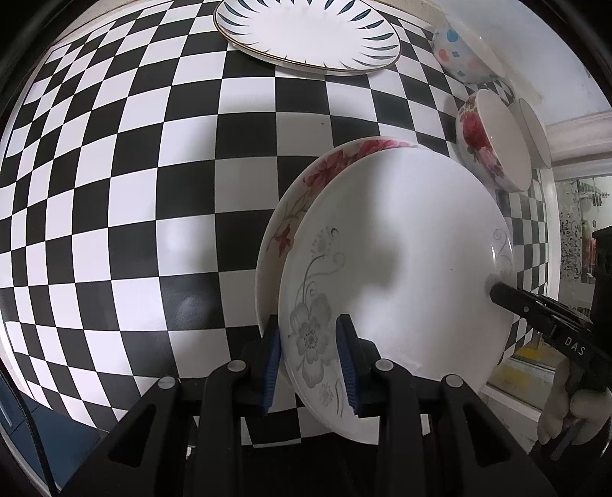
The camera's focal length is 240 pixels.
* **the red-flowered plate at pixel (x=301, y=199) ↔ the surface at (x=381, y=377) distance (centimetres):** 8.8
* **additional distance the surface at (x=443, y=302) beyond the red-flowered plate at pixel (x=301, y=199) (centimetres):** 3.3
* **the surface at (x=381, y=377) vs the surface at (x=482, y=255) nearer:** surface at (x=381, y=377)
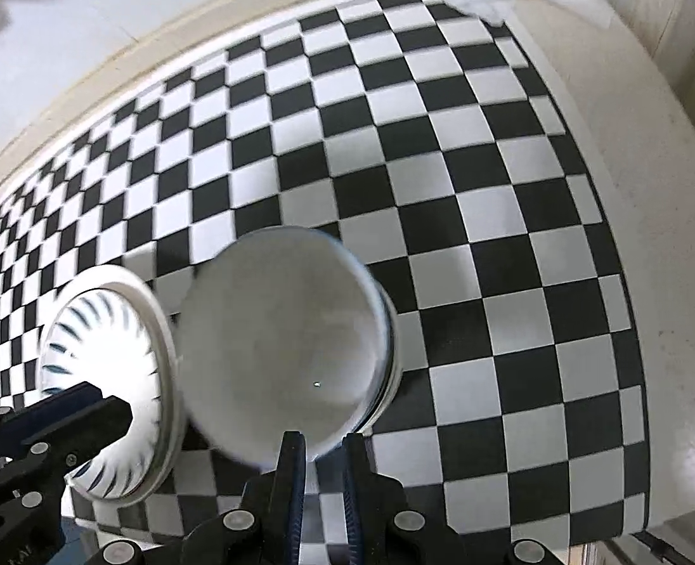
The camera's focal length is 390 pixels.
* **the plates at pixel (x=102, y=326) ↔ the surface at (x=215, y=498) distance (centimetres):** 17.8
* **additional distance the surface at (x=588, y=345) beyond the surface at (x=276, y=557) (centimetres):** 15.9
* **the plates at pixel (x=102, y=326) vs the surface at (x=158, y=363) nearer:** surface at (x=158, y=363)
